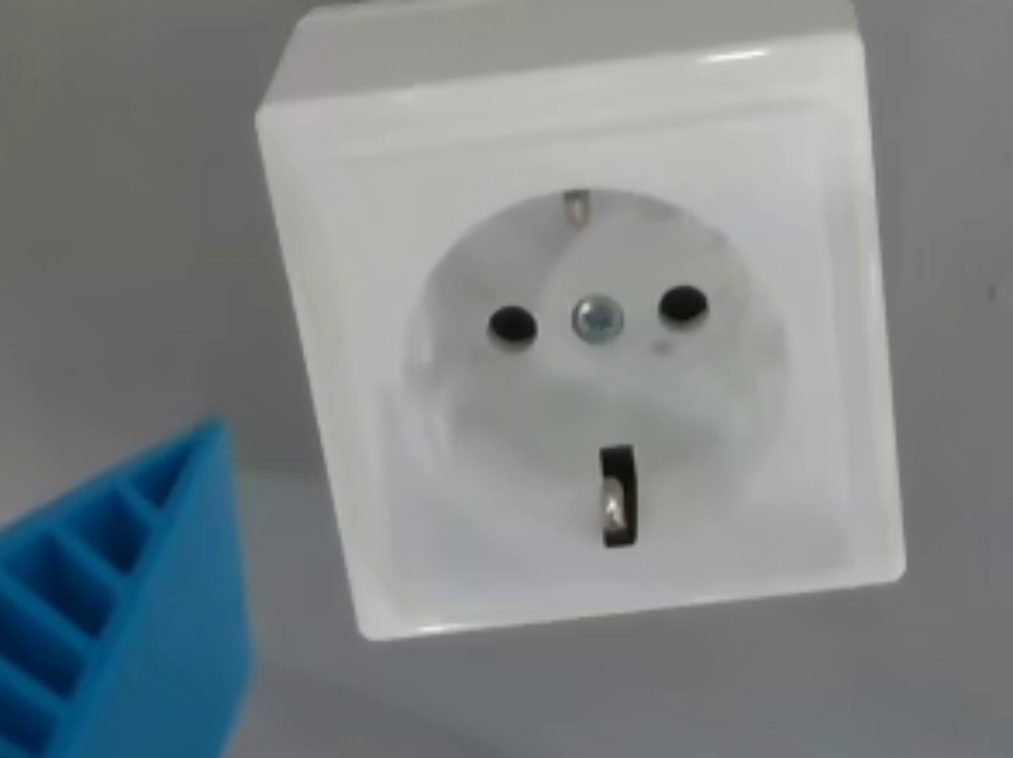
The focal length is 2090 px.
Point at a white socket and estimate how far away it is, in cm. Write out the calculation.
Position in the image: (577, 218)
Edge pixels: (302, 332), (876, 261)
Apparent size = √((876 − 302)² + (332 − 261)²) = 578 px
Real size ≈ 5.9 cm
Distance = focal length × real size ÷ apparent size = 2090 × 5.9 ÷ 578 = 21.3 cm
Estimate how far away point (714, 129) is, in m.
0.204
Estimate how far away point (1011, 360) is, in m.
0.265
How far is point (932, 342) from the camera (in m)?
0.264
